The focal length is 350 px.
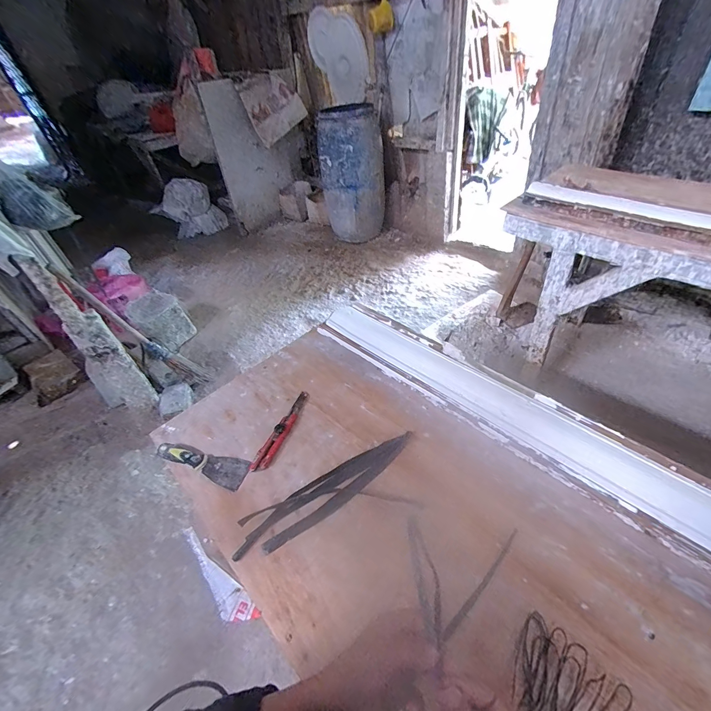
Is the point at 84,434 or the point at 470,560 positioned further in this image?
the point at 84,434

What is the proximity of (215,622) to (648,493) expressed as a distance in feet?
4.203

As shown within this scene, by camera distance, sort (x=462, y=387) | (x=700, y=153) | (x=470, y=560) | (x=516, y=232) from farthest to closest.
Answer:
1. (x=700, y=153)
2. (x=516, y=232)
3. (x=462, y=387)
4. (x=470, y=560)

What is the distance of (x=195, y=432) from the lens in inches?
27.95

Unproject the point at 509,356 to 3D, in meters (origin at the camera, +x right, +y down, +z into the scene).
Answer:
(0.832, 0.004, 1.890)

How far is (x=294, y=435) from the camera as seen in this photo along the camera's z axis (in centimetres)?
68.1

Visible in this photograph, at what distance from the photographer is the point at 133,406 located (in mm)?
1774

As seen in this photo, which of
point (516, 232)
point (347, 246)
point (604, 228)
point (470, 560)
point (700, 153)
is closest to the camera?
point (470, 560)

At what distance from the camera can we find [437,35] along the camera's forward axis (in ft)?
6.628

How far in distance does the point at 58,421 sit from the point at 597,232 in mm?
2601

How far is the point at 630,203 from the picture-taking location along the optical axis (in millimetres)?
1122

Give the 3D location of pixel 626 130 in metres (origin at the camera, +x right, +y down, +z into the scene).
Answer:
(1.323, -1.095, 1.701)

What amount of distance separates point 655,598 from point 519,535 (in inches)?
6.57

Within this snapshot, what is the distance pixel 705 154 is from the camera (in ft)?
5.222

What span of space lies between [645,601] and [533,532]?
14.2 cm

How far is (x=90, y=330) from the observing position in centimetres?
141.0

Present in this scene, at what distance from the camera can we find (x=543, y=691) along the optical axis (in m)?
0.401

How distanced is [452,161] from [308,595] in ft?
8.422

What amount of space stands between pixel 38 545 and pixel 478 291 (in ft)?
8.378

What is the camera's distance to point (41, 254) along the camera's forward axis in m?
1.369

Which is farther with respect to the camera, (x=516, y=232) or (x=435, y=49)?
(x=435, y=49)

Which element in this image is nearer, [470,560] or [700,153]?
[470,560]

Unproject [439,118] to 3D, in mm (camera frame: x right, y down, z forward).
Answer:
(528, -1493, 2203)
